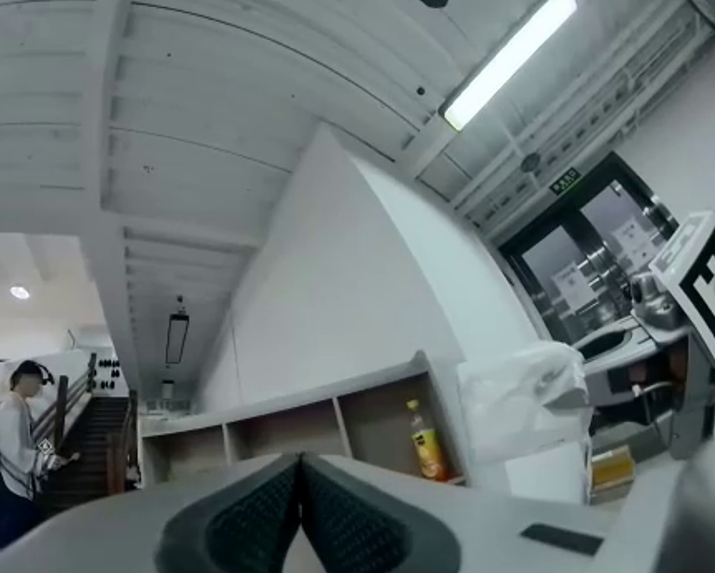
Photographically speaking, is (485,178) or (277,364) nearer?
(277,364)

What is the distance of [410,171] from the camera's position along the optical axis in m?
1.88

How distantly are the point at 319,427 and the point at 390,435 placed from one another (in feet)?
0.68

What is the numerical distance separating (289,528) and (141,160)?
1963 mm

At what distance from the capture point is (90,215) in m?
1.07

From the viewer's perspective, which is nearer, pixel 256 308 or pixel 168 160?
pixel 168 160

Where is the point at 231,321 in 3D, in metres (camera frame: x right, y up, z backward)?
(-1.352, -0.353, -2.450)

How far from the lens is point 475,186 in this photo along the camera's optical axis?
2281mm

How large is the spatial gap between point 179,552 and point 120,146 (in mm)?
1960

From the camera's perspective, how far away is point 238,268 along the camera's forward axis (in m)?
2.31

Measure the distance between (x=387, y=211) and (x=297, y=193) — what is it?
33.84 inches

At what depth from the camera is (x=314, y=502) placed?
0.08 meters

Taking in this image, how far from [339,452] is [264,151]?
1.77m

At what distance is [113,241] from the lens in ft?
4.52

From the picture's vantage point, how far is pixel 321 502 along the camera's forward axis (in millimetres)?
75

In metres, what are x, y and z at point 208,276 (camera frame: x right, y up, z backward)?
(-1.472, 0.144, -2.223)

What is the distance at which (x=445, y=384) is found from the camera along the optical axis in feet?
2.33

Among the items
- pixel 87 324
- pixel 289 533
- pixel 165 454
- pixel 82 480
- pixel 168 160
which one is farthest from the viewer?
pixel 87 324

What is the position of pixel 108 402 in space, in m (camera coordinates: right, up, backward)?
(-4.925, -2.212, -3.067)

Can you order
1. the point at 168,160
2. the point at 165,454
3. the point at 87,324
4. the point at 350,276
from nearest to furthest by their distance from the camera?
the point at 165,454 < the point at 350,276 < the point at 168,160 < the point at 87,324

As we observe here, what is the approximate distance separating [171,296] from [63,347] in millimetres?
4052

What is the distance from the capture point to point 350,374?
1.00 m

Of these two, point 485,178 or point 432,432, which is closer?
point 432,432
